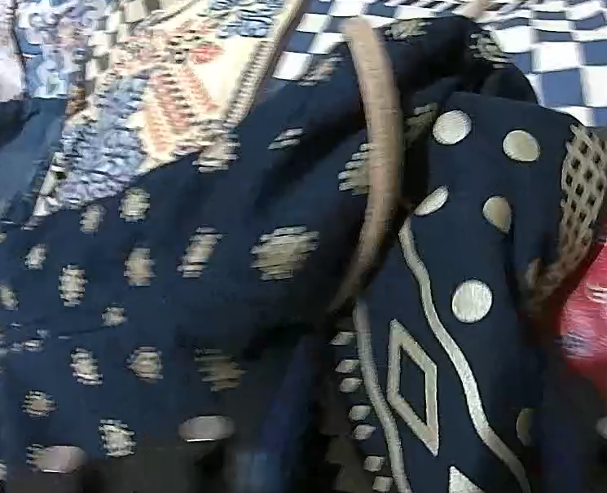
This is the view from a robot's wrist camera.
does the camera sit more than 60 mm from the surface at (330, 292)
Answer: Yes.
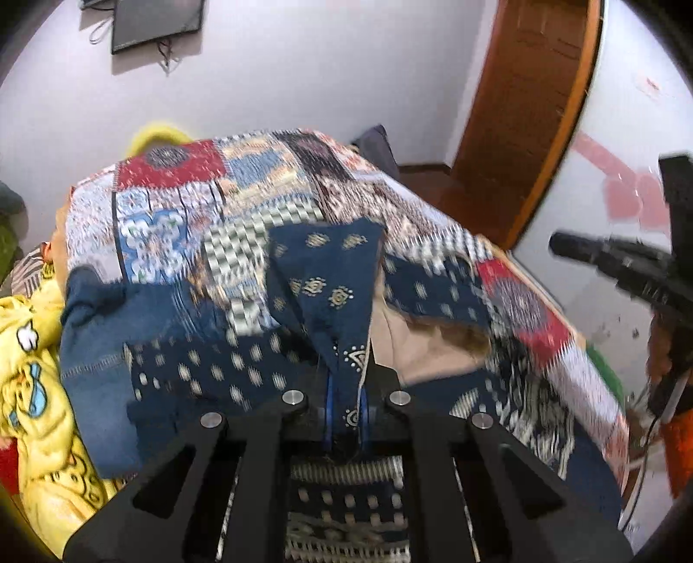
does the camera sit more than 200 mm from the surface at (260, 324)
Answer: Yes.
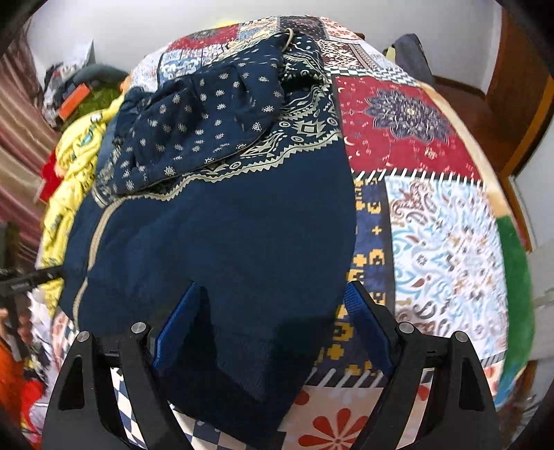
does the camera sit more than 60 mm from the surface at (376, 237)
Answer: Yes.
